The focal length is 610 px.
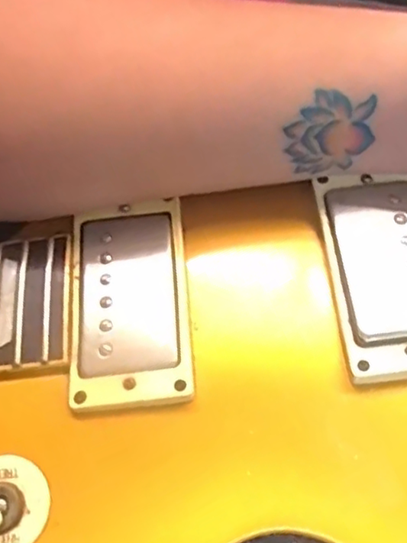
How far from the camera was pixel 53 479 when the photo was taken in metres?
0.223

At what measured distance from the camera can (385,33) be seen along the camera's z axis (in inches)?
8.40

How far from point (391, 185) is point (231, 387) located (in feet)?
0.352

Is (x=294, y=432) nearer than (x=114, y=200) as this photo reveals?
Yes

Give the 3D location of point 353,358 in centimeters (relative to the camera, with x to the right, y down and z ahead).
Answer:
(5.5, 3.2, 22.0)

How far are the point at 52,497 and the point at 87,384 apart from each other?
0.133ft

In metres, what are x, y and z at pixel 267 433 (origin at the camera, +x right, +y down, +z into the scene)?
(0.024, 0.059, 0.222)

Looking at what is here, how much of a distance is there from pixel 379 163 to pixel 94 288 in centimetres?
12.6

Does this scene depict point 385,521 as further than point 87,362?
No

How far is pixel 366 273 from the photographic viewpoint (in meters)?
0.231

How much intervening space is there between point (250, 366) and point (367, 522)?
68 millimetres

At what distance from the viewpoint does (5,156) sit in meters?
0.239

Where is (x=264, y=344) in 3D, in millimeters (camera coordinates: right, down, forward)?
(24, 28, 233)

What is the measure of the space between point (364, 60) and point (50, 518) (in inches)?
7.72

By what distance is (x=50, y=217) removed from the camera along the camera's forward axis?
0.858 feet

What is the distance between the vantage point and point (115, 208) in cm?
25.9

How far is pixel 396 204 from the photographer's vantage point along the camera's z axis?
0.244 m

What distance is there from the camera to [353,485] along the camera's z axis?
0.213 m

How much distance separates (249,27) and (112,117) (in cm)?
6.2

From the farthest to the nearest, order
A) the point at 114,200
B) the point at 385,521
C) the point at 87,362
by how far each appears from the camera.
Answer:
the point at 114,200 > the point at 87,362 > the point at 385,521

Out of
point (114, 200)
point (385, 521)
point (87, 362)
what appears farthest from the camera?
point (114, 200)

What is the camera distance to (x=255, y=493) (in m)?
0.215

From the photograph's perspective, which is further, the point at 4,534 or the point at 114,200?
the point at 114,200
